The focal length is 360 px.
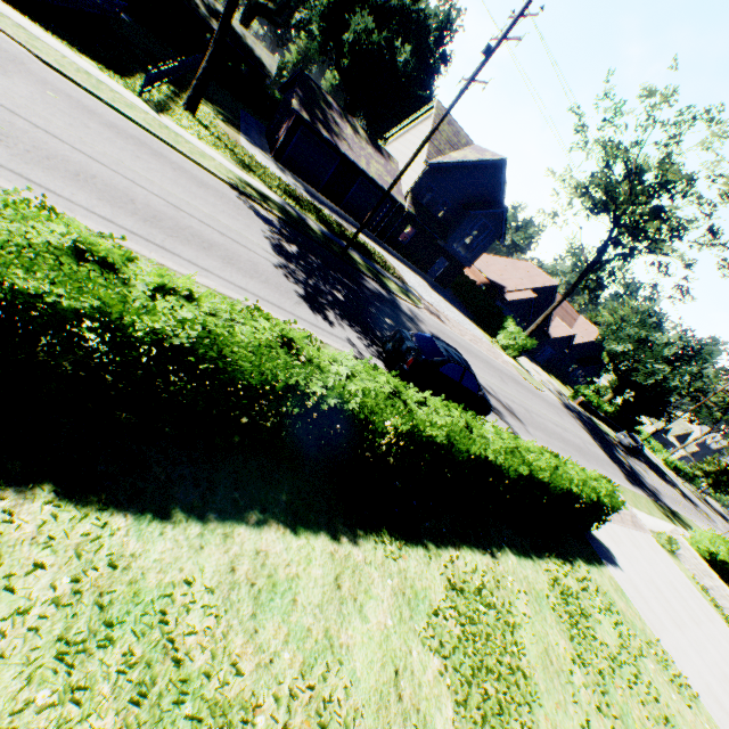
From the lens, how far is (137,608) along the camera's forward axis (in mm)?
3400

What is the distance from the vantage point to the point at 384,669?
4527mm

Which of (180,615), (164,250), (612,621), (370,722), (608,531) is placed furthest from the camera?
(608,531)

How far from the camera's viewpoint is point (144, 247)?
772 cm

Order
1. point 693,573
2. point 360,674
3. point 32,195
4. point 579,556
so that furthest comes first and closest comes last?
1. point 693,573
2. point 579,556
3. point 32,195
4. point 360,674

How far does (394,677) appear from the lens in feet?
14.9

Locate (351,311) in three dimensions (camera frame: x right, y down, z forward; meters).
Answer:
(-0.48, -1.95, 13.41)

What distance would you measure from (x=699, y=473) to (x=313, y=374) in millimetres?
73699

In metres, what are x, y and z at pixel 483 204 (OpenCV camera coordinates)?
(10.42, -14.01, 31.91)

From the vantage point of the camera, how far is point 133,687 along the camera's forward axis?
3025 millimetres

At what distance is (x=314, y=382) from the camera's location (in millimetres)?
4992

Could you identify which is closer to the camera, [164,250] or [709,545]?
[164,250]

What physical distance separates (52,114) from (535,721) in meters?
16.2

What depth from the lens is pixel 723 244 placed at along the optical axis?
23172 mm

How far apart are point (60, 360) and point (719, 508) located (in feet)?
348

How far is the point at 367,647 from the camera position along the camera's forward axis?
4582mm

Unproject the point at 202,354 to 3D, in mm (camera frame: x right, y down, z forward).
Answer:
(-1887, -113, 4238)

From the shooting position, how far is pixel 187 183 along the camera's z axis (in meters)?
11.9

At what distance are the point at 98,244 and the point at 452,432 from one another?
5.84 meters

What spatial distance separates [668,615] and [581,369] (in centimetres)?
4443

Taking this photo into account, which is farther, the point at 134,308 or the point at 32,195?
the point at 32,195

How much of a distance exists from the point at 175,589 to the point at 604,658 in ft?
30.0
